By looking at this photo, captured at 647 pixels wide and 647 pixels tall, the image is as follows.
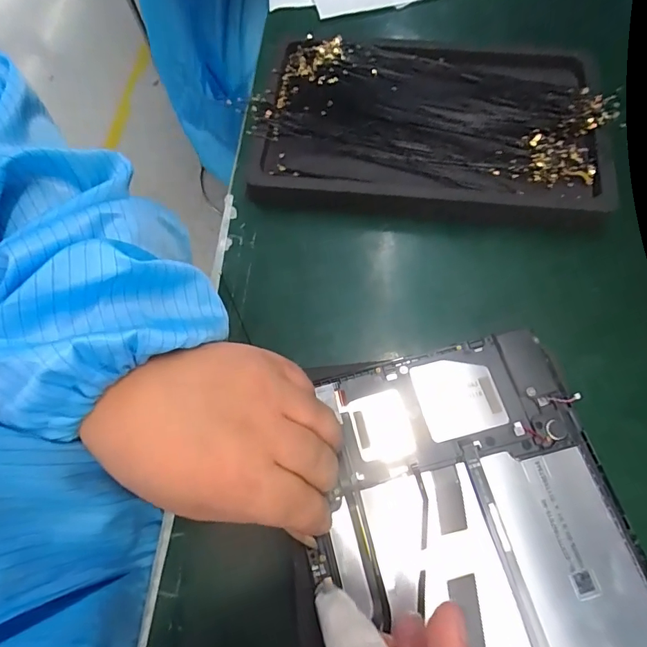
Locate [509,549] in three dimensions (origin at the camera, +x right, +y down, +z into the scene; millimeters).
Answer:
(87, 105, 208)

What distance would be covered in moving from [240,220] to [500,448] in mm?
222

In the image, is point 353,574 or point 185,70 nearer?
point 353,574

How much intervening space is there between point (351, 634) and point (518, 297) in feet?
0.715

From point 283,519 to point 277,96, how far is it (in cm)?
29.2

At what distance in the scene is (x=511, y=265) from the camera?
0.296 meters

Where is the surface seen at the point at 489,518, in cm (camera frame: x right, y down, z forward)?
(8.0, 9.4, 21.4)

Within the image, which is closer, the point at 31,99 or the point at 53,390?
the point at 53,390

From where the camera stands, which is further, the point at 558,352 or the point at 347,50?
the point at 347,50

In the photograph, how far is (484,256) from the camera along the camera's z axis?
0.295m

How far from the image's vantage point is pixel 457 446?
0.750 feet

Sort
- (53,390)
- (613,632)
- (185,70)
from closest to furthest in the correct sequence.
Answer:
1. (53,390)
2. (613,632)
3. (185,70)

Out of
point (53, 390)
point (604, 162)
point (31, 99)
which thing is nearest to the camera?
point (53, 390)

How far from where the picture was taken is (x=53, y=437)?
178mm

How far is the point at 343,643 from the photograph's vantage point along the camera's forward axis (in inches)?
6.37

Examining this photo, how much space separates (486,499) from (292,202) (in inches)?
8.59

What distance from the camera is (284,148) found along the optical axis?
32.0 centimetres

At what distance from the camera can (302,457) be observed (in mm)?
185

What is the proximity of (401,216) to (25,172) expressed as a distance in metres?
0.211

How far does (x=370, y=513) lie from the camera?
0.722ft

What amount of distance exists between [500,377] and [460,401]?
0.085 ft

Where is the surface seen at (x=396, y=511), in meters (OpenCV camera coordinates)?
(0.036, 0.093, 0.220)

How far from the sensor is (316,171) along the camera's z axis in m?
0.321
